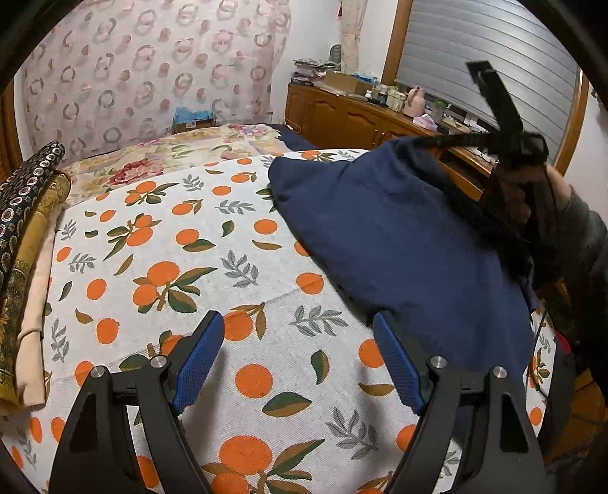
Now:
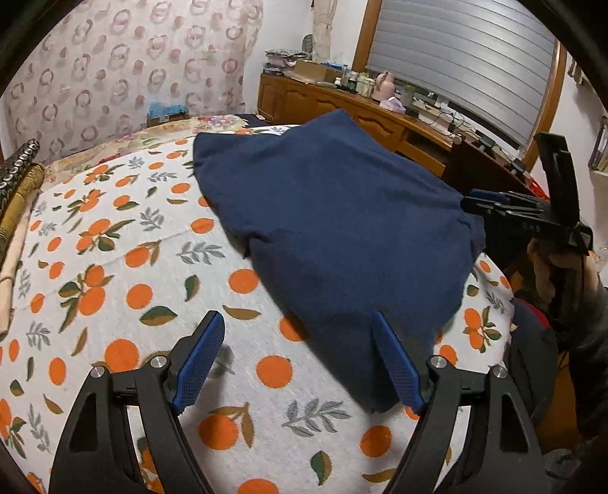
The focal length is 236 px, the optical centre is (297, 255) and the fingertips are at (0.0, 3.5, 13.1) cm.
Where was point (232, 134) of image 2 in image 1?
[305, 160]
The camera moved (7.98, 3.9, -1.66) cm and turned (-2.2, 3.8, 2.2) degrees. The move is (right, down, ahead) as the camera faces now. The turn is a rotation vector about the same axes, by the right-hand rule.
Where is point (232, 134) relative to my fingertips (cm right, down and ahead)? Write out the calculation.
Same point in image 1: (305, 160)
Lens distortion: too large to triangulate
Estimated depth ~ 26.5 cm
Right of the camera ~ -8.4 cm
Down from the camera ~ -15.5 cm
From the fingertips = (right, down, depth) - fingertips = (-8.4, -15.5, 26.5) - (0.0, 3.5, 13.1) = (-8.4, -19.0, 13.4) cm
Between the fingers? no
